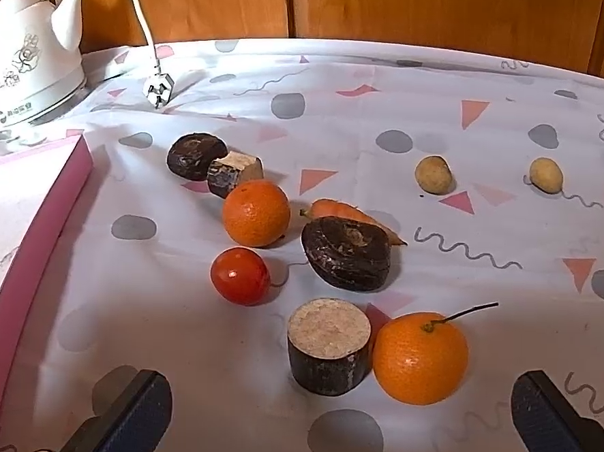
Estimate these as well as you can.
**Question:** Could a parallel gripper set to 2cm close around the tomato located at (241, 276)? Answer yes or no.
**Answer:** No.

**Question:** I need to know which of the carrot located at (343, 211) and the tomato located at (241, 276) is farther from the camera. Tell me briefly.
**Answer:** Farther: the carrot

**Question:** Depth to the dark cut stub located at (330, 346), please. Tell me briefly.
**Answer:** 16cm or so.

